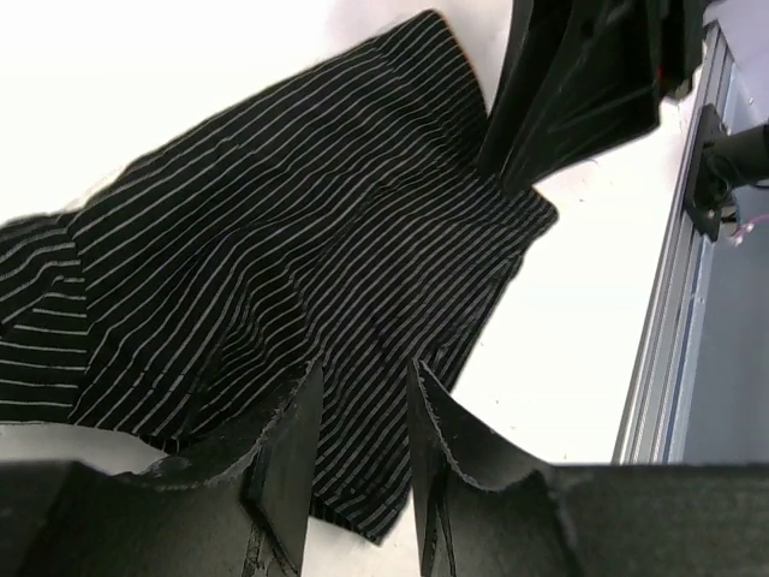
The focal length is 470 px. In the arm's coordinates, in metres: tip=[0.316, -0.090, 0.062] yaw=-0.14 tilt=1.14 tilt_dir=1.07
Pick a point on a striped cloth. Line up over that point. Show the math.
Striped cloth: at (321, 221)
Going straight down, the gripper lands at: (289, 370)
Gap right in the image ≈ 0.012 m
Gap up in the image ≈ 0.066 m
Image right, in the arm's axes = (cos(yaw), sin(yaw)) = (cos(-0.14), sin(-0.14)) = (0.990, -0.140)
Image up, in the arm's axes = (-sin(yaw), cos(yaw)) = (0.140, 0.990)
Move = gap right × image right + gap up × image up = 0.012 × (0.990, -0.140) + 0.066 × (0.140, 0.990) = (0.021, 0.064) m
Goal = tip + move = (0.316, -0.090) + (0.021, 0.064) = (0.337, -0.026) m
Length of the move = √(0.021² + 0.064²) = 0.067 m
Lined up to begin with (within 0.02 m)? 0.067 ≥ 0.02, so no
